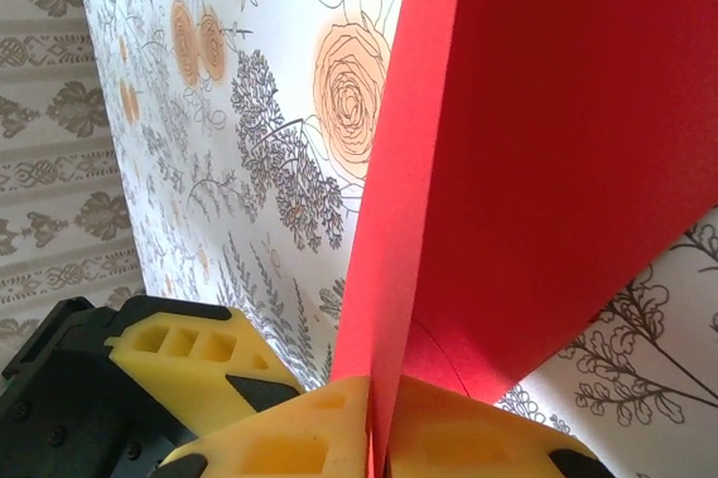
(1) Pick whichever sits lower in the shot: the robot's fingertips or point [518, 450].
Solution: point [518, 450]
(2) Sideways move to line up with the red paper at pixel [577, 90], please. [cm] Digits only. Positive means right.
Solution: +2.8
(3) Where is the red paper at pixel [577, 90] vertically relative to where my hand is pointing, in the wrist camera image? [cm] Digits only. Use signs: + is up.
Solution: +5.8
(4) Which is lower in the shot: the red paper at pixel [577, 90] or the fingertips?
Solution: the fingertips
